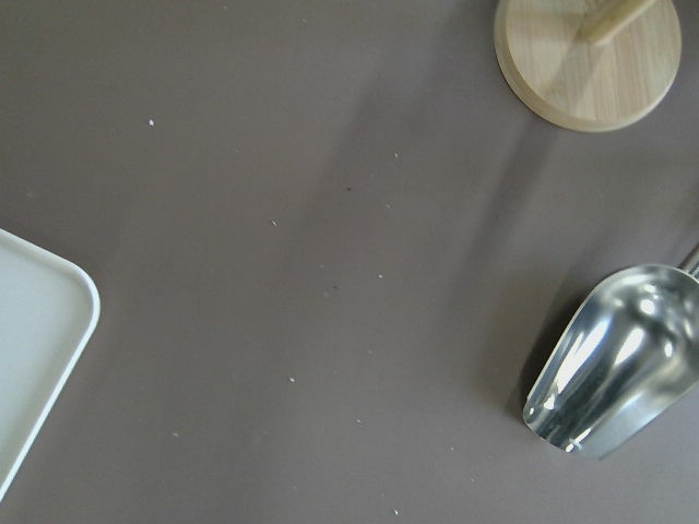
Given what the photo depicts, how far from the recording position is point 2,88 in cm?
34.8

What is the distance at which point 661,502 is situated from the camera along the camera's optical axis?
36.1 centimetres

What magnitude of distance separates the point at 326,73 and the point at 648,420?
12.91 inches

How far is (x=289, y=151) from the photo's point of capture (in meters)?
0.361

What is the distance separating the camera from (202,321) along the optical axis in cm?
34.5

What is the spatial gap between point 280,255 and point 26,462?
212 mm

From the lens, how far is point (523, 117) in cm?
37.9

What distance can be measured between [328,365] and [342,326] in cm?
2.8

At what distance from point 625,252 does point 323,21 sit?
0.282 m

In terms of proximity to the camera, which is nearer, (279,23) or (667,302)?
(667,302)

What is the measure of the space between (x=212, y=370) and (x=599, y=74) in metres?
0.353

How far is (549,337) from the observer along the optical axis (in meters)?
0.364

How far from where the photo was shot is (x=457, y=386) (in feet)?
1.167

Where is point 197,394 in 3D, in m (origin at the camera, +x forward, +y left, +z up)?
(0.340, 0.104, -0.091)

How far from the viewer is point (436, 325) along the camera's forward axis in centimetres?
35.9

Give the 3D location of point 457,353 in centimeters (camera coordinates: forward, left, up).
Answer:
(35.8, -7.5, -6.6)

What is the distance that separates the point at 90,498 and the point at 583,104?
0.439 meters

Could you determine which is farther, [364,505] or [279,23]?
[279,23]

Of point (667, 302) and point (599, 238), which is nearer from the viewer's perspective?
point (667, 302)

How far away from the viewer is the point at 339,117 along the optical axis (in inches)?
14.43

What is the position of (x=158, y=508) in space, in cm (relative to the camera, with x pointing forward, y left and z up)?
(33.2, 12.6, -16.3)
